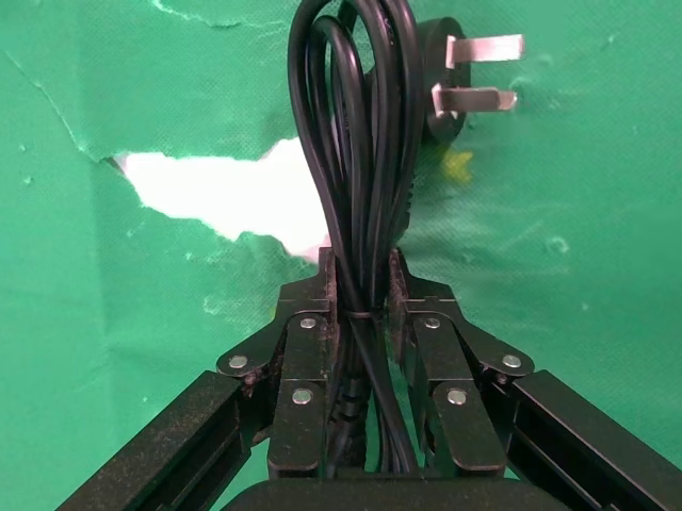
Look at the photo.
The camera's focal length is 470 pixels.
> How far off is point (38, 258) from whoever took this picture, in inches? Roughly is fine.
I'd say 8 inches.
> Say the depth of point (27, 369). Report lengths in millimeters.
226 millimeters from the camera.
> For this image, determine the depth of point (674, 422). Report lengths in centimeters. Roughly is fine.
That's 17 centimeters.
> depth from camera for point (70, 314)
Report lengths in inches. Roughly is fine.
Its depth is about 8 inches.
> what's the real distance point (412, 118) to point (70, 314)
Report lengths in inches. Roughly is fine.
My estimate is 7 inches.
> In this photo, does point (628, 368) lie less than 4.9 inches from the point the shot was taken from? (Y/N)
N
